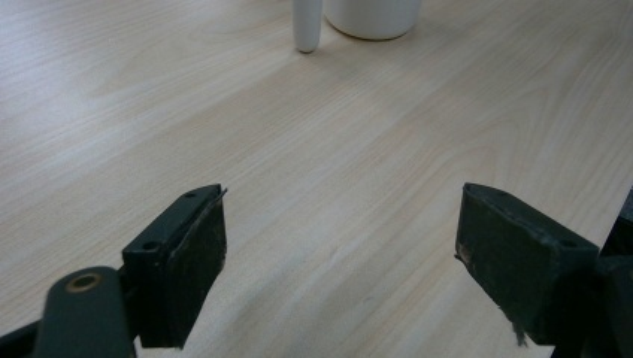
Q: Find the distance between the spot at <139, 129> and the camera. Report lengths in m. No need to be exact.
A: About 0.17 meters.
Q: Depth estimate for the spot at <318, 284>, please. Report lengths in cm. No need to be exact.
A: Looks like 13 centimeters.
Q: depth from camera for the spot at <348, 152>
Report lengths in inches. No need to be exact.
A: Depth: 7 inches.
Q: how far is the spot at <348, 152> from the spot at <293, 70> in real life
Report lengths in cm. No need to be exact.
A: Estimated: 7 centimeters.
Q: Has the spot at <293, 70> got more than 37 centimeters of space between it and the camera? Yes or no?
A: No
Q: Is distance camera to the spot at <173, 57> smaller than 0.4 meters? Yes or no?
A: Yes
